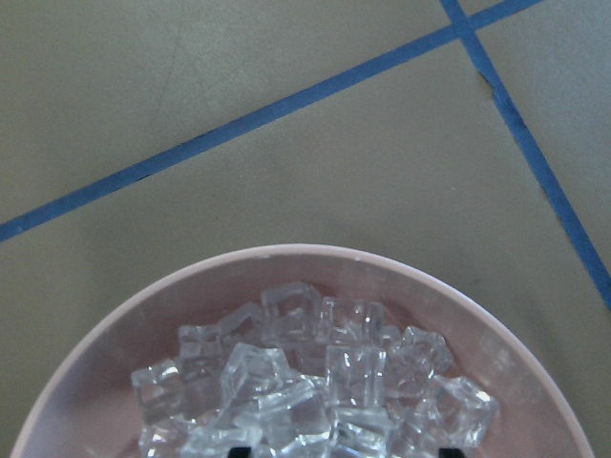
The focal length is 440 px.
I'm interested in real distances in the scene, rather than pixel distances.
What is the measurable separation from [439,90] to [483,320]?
0.163 metres

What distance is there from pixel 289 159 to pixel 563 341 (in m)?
0.183

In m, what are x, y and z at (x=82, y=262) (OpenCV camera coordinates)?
(-0.130, 0.020, 0.256)

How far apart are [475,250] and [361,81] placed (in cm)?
12.0

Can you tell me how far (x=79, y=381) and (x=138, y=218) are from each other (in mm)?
117

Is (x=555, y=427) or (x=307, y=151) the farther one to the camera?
(x=307, y=151)

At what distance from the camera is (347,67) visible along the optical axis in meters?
0.267

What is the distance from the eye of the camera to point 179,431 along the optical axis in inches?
7.62

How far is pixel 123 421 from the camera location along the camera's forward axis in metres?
0.196

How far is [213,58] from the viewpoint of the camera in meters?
0.271

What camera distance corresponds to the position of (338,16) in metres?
0.272

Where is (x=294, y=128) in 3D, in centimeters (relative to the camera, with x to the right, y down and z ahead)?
(-0.7, -5.9, 26.3)

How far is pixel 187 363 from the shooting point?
19.6 cm

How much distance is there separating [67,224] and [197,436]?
150 millimetres

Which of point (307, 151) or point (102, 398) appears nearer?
point (102, 398)

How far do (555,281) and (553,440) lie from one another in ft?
0.374

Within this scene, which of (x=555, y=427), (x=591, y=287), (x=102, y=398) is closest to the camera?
(x=555, y=427)

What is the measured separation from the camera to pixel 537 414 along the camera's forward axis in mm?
158

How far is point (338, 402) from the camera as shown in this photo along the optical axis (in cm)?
18.2

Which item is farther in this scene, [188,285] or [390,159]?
[390,159]

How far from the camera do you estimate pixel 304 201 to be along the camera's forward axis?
0.256 metres

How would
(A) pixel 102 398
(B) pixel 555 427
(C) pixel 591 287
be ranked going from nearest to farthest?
(B) pixel 555 427, (A) pixel 102 398, (C) pixel 591 287

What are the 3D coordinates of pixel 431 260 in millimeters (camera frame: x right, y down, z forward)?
(71, 19, 249)
